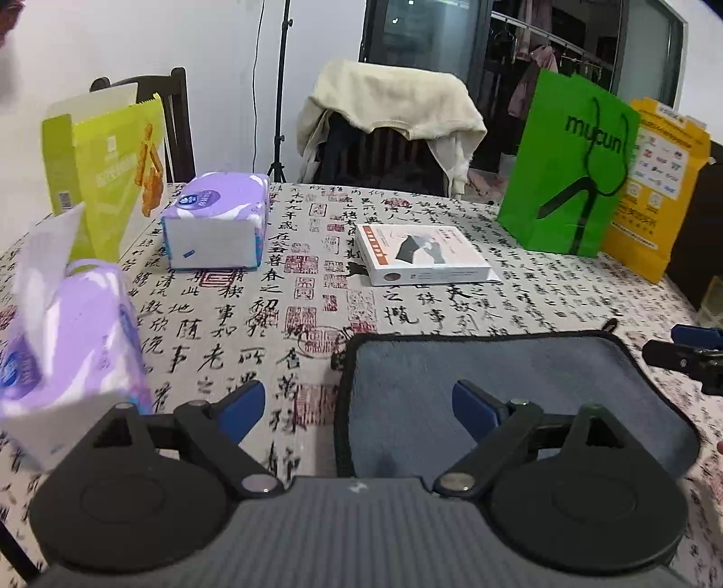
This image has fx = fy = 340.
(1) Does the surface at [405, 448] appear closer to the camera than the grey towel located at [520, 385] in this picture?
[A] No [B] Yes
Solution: B
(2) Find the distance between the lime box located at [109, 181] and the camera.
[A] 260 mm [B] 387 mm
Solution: A
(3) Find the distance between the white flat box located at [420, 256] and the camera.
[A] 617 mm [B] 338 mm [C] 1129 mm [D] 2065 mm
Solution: B
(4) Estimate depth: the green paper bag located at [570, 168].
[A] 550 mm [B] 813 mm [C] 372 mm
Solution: C
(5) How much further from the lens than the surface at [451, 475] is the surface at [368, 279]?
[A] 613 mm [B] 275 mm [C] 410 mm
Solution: B
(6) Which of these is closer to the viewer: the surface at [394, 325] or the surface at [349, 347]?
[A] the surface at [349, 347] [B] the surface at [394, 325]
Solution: A
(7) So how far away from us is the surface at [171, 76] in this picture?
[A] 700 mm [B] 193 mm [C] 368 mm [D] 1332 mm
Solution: A
